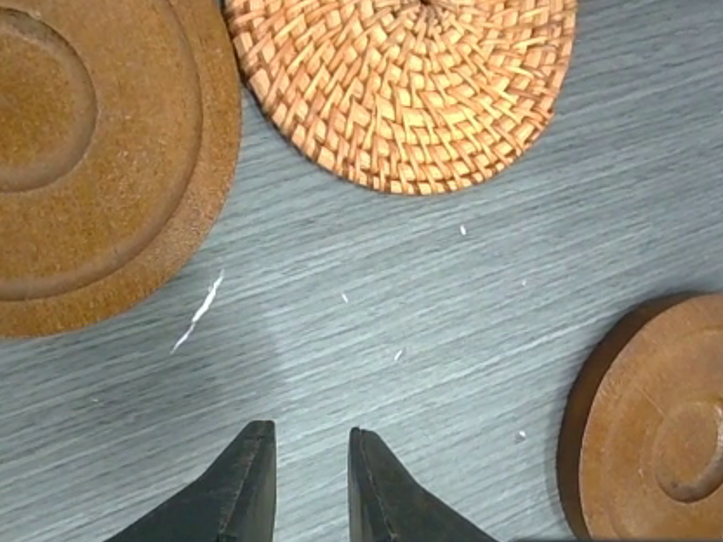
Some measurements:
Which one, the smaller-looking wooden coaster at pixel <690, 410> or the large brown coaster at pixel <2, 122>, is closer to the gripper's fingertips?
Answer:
the large brown coaster
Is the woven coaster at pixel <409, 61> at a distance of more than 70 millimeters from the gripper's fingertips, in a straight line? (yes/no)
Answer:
yes
